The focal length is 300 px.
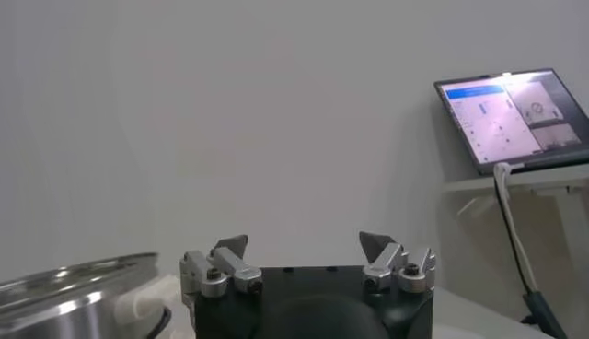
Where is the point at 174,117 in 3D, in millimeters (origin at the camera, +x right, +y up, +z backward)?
(-270, 127, -670)

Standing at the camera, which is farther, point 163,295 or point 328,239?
point 328,239

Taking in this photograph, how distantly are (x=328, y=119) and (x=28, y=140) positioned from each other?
642 millimetres

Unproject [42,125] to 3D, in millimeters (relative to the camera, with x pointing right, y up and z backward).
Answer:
(-537, 104, -634)

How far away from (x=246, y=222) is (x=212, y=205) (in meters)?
0.08

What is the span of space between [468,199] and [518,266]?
0.18m

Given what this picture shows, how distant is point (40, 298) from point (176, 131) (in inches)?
19.38

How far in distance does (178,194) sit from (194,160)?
82 millimetres

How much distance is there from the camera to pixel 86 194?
63.6 centimetres

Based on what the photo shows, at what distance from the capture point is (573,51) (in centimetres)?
79.3

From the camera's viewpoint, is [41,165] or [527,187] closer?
[527,187]

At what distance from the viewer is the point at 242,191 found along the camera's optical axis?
67.7 cm

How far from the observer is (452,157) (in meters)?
0.73

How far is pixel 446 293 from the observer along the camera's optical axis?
609 millimetres

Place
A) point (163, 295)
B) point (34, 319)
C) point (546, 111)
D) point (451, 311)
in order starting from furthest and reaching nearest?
1. point (546, 111)
2. point (451, 311)
3. point (163, 295)
4. point (34, 319)

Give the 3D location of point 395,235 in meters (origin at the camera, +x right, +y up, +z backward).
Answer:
(0.229, -0.140, -0.701)

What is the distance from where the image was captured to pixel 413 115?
730 mm

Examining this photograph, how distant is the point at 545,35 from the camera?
78.6cm

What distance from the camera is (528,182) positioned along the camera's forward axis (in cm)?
48.4

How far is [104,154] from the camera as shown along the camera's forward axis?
0.65 meters

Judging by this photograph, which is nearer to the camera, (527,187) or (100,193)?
(527,187)

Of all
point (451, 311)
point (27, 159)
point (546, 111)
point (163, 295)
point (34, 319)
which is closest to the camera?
point (34, 319)

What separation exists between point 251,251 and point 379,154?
1.210ft
